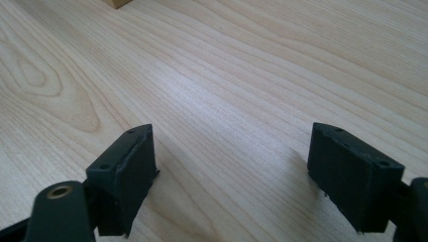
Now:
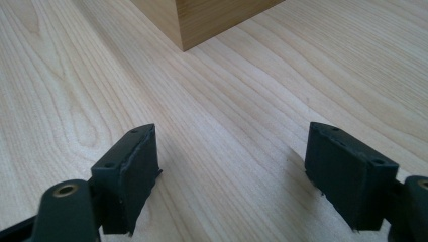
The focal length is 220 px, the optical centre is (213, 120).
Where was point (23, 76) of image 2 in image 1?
out of view
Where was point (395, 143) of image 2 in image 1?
[286, 48]
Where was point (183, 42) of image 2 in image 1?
[114, 2]
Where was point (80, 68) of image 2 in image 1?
[22, 32]
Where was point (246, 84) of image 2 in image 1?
[171, 25]
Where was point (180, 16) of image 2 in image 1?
out of view
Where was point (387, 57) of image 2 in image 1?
out of view
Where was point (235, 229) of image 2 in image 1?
[166, 119]
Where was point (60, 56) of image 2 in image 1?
[0, 25]
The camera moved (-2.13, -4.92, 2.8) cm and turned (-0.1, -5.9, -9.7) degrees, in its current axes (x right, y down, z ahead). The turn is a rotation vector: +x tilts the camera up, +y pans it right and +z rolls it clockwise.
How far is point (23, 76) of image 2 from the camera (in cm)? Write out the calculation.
Match in image 1: out of view, so can't triangulate
Depth ~ 13.3 cm
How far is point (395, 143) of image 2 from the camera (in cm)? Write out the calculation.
Match in image 1: (286, 48)
Lens distortion: small
With the camera's turn undone = (286, 48) rotated by (0.1, 5.9, 9.7) degrees = (324, 60)
Shift in y = 60 - 143 = -83 px
Pixels from centre = 60 - 120 = -60 px
Depth = (focal length * move down - pixels from centre * move ahead) / shift = (220 * (-4.92) - (-60) * 2.8) / (-83) = (-1082.4 - (-168)) / (-83) = -914.4 / (-83) = 11.0 cm
